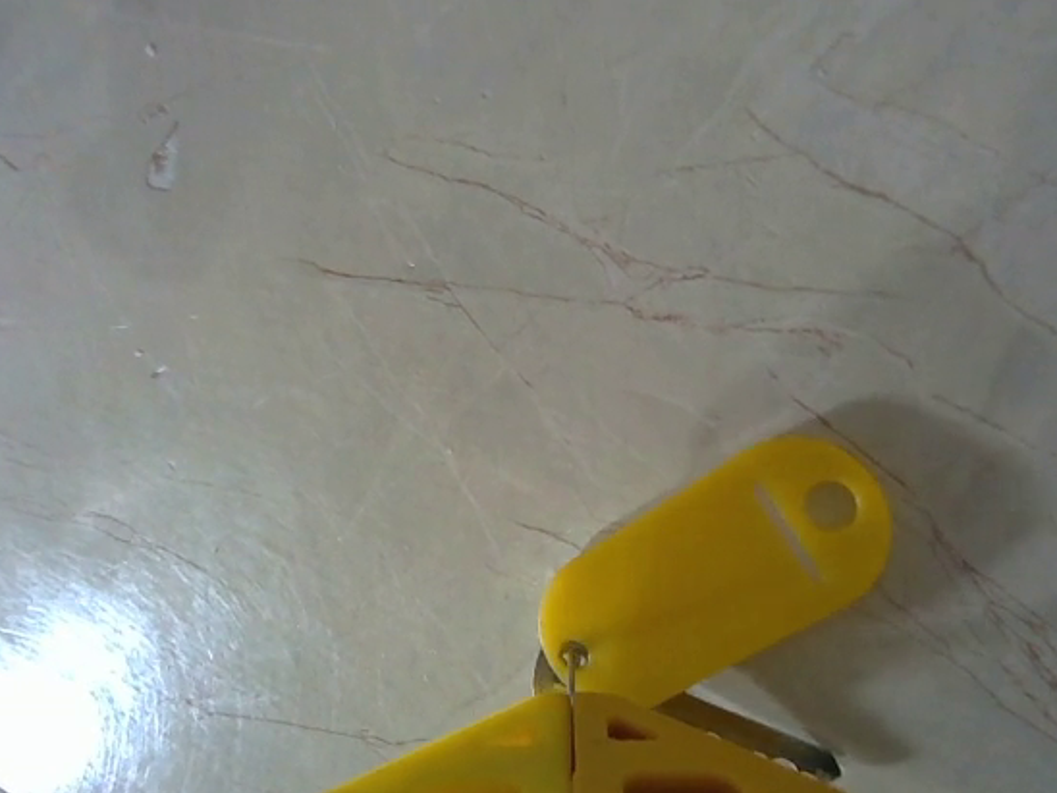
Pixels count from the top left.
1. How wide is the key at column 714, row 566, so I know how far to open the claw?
around 2.2 cm
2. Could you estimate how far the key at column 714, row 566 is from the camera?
around 9.4 cm
